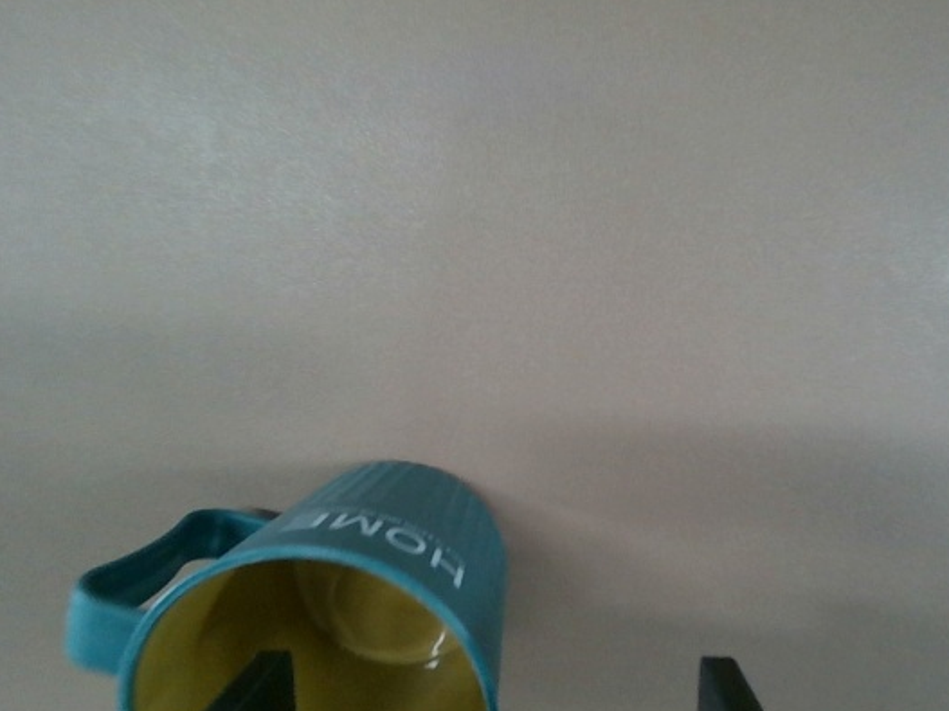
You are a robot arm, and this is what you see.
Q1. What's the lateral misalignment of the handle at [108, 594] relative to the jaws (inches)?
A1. 3.8in left

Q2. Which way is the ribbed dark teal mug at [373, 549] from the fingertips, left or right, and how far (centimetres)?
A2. 2.8cm left

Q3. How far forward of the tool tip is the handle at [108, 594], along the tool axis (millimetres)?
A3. 6mm

